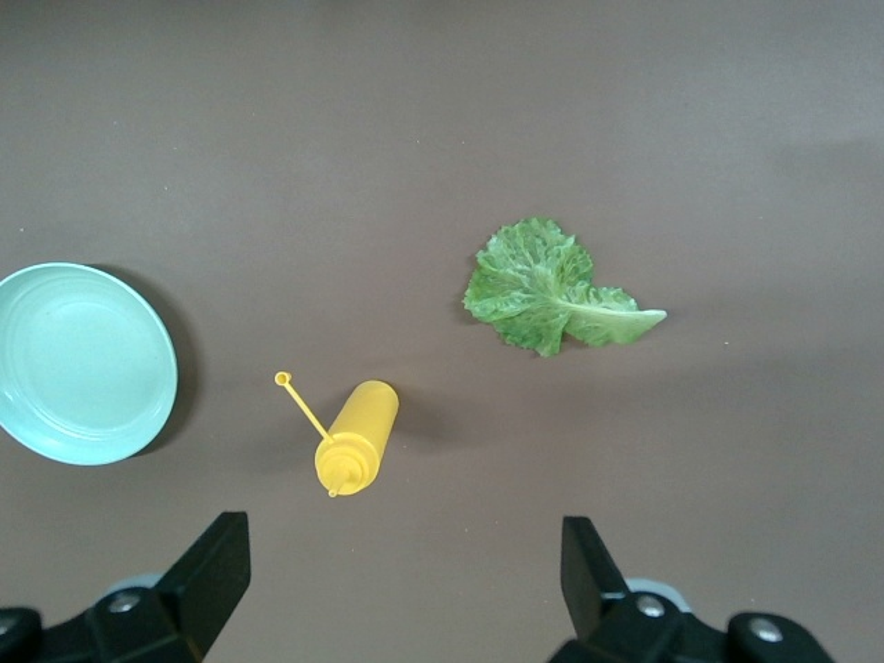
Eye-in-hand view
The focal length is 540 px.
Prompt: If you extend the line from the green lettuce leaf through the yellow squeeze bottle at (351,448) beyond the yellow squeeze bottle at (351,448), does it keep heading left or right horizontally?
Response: Left.

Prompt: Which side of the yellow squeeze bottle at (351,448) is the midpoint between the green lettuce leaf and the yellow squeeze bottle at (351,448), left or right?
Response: Right.

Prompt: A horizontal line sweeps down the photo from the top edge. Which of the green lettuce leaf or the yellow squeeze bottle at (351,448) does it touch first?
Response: The green lettuce leaf.

